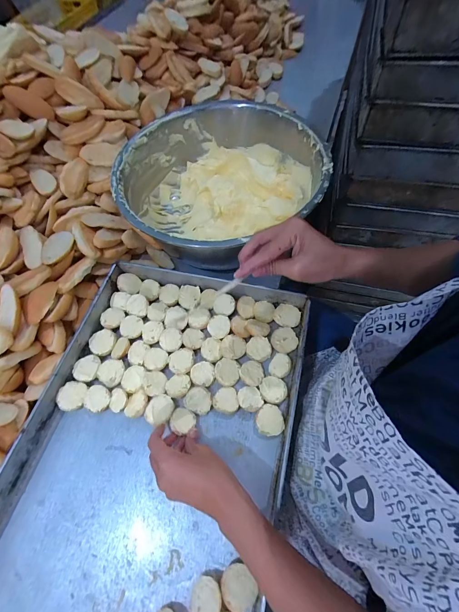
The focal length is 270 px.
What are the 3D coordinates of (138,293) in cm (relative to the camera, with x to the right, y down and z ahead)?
(-17.2, -2.3, 52.1)

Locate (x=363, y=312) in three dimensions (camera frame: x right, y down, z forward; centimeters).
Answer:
(22.6, 1.1, 46.4)

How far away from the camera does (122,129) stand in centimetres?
56.6

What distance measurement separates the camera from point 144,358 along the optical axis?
458 millimetres

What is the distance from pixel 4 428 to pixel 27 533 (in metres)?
0.143

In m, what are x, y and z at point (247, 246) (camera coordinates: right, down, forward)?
(0.022, -0.072, 0.330)

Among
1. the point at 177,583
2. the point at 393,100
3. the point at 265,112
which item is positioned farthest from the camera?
the point at 265,112

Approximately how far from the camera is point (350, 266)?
0.309 m

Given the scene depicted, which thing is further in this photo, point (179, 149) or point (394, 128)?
point (179, 149)

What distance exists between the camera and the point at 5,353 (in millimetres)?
407

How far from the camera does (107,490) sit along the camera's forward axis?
0.390 meters

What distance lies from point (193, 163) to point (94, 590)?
760 millimetres

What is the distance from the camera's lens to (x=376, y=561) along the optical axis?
7.27 inches

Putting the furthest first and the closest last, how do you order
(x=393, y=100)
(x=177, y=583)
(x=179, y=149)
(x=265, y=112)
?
1. (x=179, y=149)
2. (x=265, y=112)
3. (x=393, y=100)
4. (x=177, y=583)

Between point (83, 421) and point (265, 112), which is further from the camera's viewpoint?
point (265, 112)

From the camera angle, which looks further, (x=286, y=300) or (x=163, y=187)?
(x=163, y=187)

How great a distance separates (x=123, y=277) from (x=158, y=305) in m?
0.091

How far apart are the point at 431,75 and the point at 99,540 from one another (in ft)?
2.423

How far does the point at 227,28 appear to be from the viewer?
2.601 ft

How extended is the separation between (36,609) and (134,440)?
0.208 metres

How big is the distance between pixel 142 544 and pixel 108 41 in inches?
37.18

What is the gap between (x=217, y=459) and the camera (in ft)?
1.128

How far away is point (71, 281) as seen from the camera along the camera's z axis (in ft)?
1.491
